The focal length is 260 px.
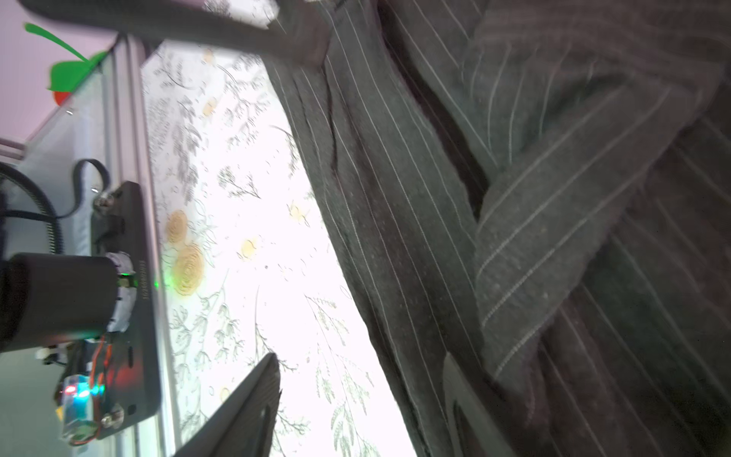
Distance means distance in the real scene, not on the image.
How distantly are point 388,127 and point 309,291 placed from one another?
10.5 cm

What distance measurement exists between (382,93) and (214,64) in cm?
19.9

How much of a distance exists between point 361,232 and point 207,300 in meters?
0.139

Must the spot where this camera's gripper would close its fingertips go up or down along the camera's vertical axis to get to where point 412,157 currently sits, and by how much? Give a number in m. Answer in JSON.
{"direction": "up", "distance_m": 0.083}

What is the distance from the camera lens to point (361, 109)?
159 mm

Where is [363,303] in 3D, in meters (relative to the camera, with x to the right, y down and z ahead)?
(0.001, 0.044, 0.148)

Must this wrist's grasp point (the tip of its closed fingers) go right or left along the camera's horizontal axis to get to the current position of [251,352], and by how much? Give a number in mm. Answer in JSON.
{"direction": "left", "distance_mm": 74}

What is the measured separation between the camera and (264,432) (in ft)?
0.271

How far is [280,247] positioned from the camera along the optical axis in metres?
0.179

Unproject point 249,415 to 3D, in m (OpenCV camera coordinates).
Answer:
(-0.031, 0.050, 0.071)

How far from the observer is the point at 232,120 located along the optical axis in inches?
8.78

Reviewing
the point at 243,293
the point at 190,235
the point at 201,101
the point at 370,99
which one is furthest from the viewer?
the point at 201,101

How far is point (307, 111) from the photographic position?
18.3cm

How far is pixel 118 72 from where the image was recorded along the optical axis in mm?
321

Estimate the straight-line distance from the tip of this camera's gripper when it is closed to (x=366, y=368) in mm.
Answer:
54

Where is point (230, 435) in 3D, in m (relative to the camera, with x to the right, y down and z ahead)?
(-0.032, 0.048, 0.062)

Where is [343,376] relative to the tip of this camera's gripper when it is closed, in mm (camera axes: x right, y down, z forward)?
(-9, 32, 52)

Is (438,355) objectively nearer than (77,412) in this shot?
Yes

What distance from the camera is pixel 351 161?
15.7 centimetres

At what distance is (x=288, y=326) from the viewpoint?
6.53 inches

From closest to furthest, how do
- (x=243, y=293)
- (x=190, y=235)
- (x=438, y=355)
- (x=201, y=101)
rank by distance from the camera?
(x=438, y=355), (x=243, y=293), (x=190, y=235), (x=201, y=101)

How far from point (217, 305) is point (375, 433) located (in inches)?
5.43

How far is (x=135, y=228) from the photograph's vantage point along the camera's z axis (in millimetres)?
235

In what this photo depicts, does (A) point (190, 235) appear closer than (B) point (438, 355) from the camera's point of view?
No

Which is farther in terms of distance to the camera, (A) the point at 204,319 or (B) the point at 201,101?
(B) the point at 201,101

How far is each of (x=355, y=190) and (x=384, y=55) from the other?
0.243ft

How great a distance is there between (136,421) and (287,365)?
0.434 feet
